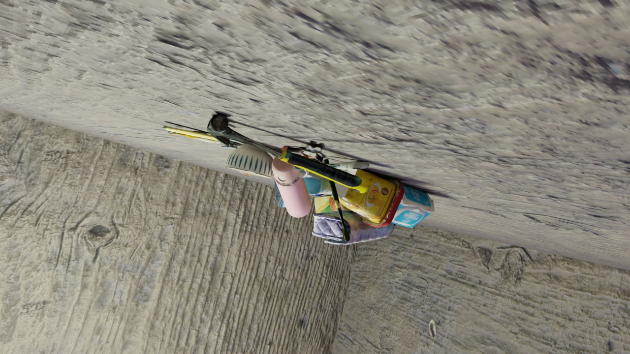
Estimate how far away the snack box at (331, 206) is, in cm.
132.9
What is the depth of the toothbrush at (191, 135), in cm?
112.6
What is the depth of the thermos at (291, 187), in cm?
107.8
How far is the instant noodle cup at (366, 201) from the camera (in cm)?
101.2
